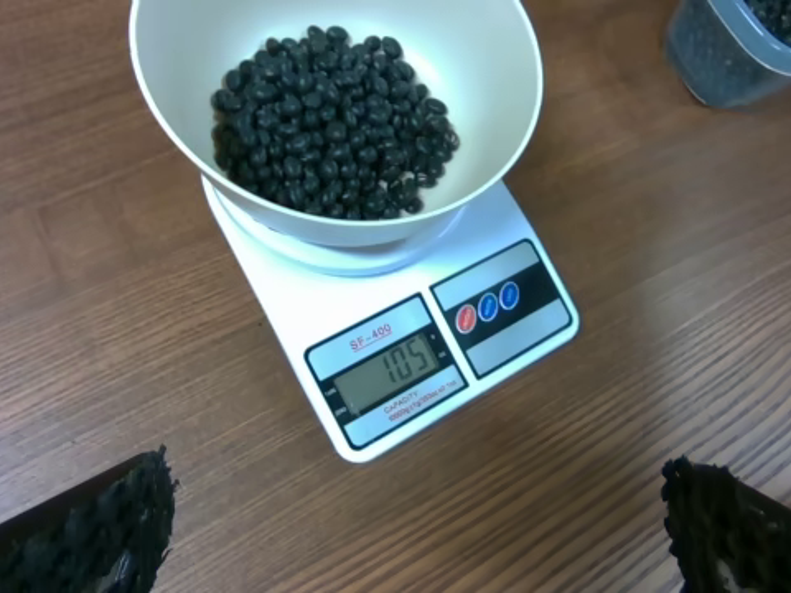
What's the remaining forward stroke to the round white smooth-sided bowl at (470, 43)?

9.3 inches

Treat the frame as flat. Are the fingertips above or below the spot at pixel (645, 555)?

above

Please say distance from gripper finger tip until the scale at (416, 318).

7.2 inches

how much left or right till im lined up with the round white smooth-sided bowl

right: 0.7 inches

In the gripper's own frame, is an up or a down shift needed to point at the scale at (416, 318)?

down

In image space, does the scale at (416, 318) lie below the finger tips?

no

